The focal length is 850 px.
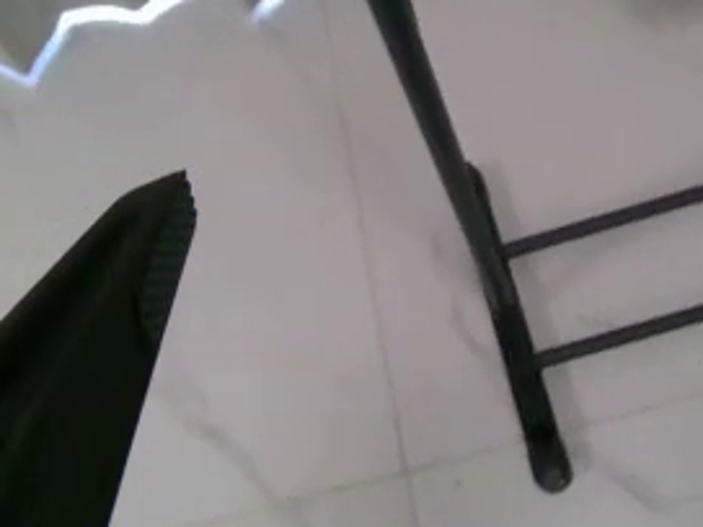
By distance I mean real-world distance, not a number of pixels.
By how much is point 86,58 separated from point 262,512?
783 mm

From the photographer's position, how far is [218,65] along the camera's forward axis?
4.156 ft

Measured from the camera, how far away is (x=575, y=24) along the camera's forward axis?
112.0 centimetres

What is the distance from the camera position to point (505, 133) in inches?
42.24

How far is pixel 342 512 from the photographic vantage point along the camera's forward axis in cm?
92.2

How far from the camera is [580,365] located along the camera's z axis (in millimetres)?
915

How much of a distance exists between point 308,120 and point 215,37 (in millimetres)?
237

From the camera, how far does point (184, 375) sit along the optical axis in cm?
105.2

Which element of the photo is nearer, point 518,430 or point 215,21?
point 518,430

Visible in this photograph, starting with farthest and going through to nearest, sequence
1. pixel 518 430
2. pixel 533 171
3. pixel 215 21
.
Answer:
pixel 215 21 > pixel 533 171 > pixel 518 430

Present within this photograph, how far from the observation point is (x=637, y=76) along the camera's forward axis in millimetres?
1053

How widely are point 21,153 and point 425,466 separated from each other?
77.9 centimetres

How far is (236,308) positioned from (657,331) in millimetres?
509

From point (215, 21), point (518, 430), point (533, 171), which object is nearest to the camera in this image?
point (518, 430)

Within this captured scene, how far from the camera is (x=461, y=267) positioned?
100.2cm

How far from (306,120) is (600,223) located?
438 millimetres

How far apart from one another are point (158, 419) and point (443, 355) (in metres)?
0.347

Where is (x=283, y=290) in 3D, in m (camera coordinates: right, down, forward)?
(-0.081, 0.032, 1.066)

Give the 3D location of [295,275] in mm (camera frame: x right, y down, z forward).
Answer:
(-65, 13, 1070)

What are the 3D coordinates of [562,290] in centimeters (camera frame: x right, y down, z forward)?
(24.6, 3.1, 95.7)

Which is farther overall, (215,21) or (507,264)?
(215,21)

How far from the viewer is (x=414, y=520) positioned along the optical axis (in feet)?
2.936
